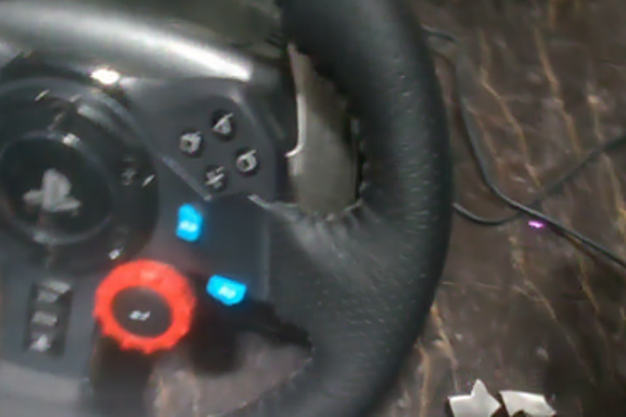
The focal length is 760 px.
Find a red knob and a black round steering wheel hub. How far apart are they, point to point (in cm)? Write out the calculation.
Red knob: at (145, 300), depth ≈ 27.8 cm
Black round steering wheel hub: at (56, 168), depth ≈ 26.3 cm
Gap in the image plane ≈ 5.3 cm
Depth gap = 27.8 − 26.3 = 1.5 cm
Total distance = √(gap in the image plane² + depth gap²) = √(5.3² + 1.5²) = 5.5 cm
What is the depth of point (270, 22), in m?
0.35
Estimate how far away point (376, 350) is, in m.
0.27
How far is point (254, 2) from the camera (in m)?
0.36
